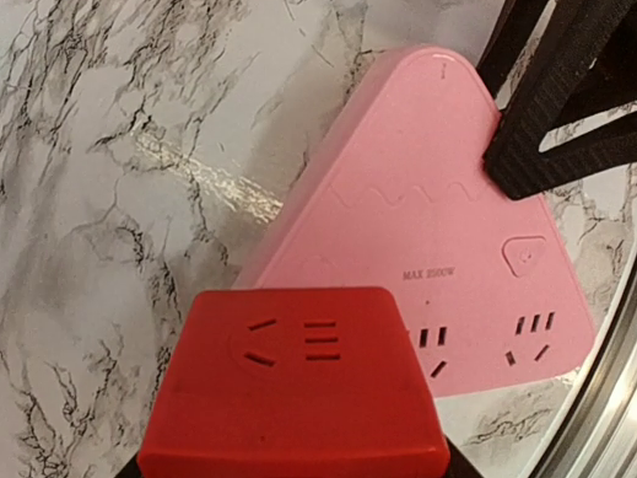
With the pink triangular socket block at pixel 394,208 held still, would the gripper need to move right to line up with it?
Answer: yes
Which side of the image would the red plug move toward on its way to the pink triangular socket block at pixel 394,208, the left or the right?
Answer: right
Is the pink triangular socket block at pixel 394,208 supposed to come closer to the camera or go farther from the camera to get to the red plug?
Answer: closer
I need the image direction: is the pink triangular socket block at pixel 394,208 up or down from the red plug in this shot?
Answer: up
